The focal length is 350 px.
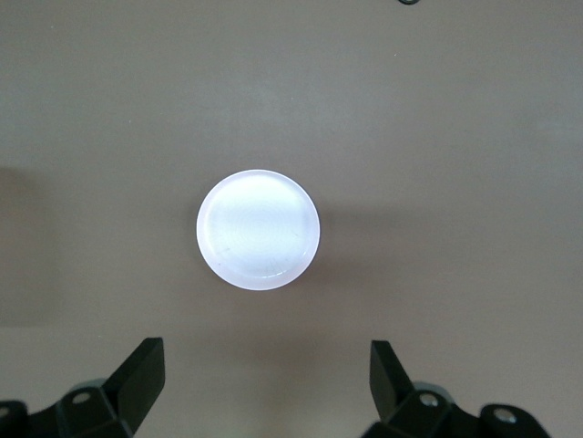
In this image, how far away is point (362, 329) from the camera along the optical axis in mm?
579

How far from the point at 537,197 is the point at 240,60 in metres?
0.498

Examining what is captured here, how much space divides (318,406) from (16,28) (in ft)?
2.424

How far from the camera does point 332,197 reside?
0.540 meters

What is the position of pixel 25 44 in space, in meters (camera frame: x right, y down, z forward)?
(-0.382, -0.250, 0.497)

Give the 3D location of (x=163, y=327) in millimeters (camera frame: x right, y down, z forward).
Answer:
(-214, 175, 575)

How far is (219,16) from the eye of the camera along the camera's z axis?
0.493 metres

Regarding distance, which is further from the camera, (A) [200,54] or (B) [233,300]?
(B) [233,300]

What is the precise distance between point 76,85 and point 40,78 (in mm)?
52

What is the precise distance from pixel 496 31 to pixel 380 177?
26.2cm

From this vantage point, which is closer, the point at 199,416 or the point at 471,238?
the point at 471,238

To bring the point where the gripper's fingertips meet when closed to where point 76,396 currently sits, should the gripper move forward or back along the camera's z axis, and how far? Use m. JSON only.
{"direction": "back", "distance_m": 0.057}

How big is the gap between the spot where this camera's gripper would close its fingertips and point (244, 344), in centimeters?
44.8

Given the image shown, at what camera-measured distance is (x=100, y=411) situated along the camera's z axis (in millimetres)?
101

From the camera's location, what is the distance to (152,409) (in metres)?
0.602

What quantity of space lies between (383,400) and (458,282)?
0.498 meters

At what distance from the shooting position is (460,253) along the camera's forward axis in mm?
558

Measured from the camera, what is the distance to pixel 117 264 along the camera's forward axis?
21.88 inches

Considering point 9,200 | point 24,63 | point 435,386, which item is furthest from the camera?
point 435,386

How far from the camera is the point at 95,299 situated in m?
0.566

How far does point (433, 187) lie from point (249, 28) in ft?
1.170

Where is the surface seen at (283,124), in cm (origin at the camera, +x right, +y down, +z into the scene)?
(-1.5, -14.1, 52.0)

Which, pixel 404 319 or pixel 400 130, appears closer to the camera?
pixel 400 130

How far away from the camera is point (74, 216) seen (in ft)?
1.776

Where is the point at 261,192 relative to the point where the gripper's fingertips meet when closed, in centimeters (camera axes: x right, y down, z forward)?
(-3.7, -10.1, 37.0)

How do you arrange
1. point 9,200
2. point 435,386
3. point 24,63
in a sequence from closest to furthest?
point 24,63
point 9,200
point 435,386

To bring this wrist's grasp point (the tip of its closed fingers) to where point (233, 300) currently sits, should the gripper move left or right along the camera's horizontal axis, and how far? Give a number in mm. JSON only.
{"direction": "left", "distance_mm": 86}
